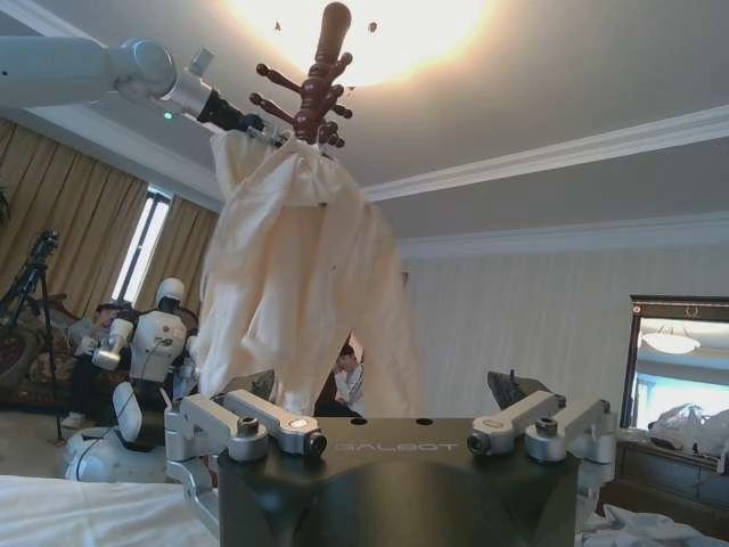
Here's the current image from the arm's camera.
[request] what depth is the stand near (313, 86) at
I need it in m. Digits only.
[reply] 1.11
[request] Need to know if the spot at (477, 150) is further from the camera than the spot at (437, 99).
[reply] yes
[request] the depth at the spot at (19, 309)? I need it in m. Digits only.
[reply] 2.82
[request] How far into the scene is the spot at (706, 312), counting from the camera? I need it in m. Digits only.
[reply] 2.77
[request] Measure the stand near (313, 86) to the spot at (104, 198), straight line. I need it in m. Digits only.
[reply] 4.21
[request] What depth would a depth sensor at the camera report for the spot at (410, 51)? I need it in m. Digits only.
[reply] 2.15
